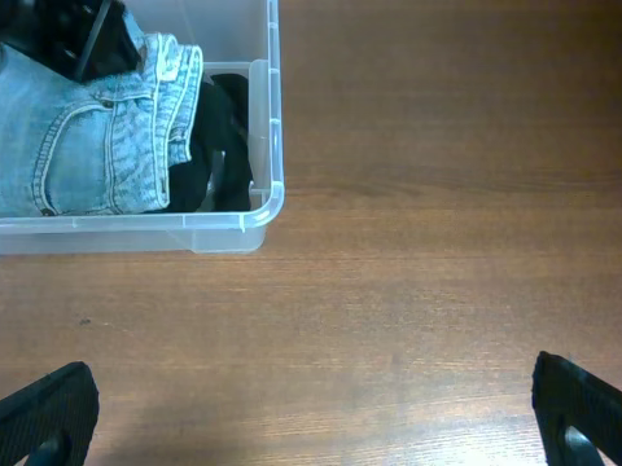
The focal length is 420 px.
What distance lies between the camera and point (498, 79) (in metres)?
0.544

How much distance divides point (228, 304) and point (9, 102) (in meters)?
0.265

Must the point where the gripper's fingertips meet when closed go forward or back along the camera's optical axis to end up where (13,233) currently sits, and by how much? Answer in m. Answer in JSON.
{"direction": "forward", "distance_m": 0.203}

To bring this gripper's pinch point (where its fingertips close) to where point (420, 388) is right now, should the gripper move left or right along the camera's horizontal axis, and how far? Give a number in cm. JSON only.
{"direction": "right", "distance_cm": 10.9}

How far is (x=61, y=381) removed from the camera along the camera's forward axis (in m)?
0.079

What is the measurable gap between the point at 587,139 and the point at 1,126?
2.063ft

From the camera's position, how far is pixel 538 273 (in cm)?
45.9

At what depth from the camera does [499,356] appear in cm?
42.6

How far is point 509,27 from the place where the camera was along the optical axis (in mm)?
576

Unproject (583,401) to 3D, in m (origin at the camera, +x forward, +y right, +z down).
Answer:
(0.073, 0.046, 0.029)

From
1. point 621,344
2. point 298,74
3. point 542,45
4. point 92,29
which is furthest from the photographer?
point 542,45

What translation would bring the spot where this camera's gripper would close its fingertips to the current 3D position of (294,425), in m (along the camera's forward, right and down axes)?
(0.295, -0.012, 0.144)

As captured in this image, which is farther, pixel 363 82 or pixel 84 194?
pixel 363 82

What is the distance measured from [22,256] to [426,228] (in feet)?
1.403

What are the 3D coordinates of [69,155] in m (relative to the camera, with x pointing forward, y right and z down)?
(0.342, -0.202, -0.064)

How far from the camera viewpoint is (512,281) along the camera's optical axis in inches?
17.87

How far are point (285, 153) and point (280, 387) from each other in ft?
0.834

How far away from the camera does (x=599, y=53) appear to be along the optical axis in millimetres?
573

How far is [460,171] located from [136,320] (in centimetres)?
39.0

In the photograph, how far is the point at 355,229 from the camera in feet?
1.508

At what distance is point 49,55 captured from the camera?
11.35 inches

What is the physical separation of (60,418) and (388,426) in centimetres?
37.4

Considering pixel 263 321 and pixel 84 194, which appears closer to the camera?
pixel 84 194

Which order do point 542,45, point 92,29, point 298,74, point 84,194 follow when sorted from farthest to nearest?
point 542,45 → point 298,74 → point 84,194 → point 92,29

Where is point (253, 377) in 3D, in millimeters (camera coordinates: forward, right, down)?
(401, -55, 138)

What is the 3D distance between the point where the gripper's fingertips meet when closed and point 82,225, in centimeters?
26.2
